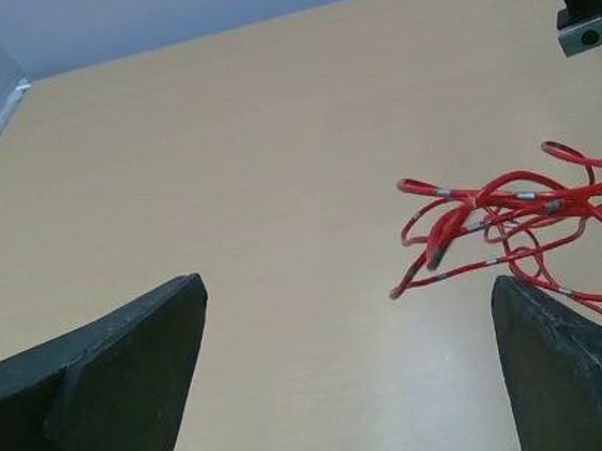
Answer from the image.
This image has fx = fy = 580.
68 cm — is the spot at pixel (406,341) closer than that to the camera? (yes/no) yes
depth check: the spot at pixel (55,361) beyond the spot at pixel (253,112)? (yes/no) no
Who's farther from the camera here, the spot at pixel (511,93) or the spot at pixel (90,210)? The spot at pixel (90,210), I'd say.
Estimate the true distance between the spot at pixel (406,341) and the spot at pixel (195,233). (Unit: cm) I'd say 22.3 cm.
